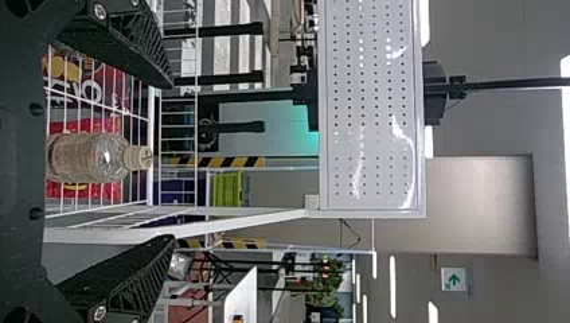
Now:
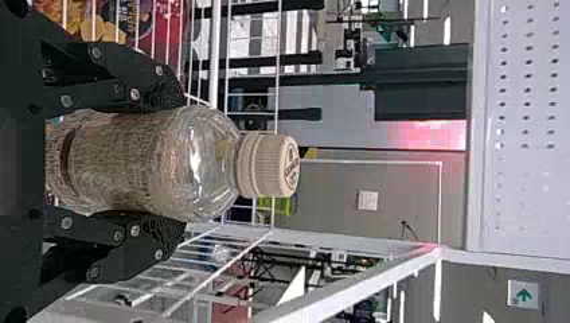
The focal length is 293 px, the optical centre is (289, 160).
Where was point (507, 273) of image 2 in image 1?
[441, 261]
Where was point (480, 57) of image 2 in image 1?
[322, 86]
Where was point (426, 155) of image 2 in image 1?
hidden
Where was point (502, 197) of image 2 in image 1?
[338, 173]
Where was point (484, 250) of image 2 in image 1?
[331, 208]
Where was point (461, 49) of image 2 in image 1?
hidden
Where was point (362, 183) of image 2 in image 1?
[306, 188]
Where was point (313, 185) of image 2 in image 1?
[264, 191]
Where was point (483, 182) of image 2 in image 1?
[328, 164]
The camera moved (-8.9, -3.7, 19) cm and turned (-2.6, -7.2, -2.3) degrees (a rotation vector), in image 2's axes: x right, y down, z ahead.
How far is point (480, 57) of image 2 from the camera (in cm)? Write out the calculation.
Match in image 1: (322, 86)
Lens distortion: small
With the camera's turn undone = (322, 86) rotated by (2.6, 7.2, 2.3) degrees = (364, 72)
Parallax in x = 364 − 480 = -116 px
Pixels from centre = 364 − 289 = 75 px
Depth = (focal length × move right − pixels from centre × move ahead) / parallax = (293 × (-8.9) − 75 × 19) / (-116) = (-2607.7 − 1425) / (-116) = -4032.7 / (-116) = 34.8 cm
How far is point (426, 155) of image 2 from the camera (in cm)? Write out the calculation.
Match in image 1: hidden, so can't triangulate
Estimated depth ≈ 191.2 cm
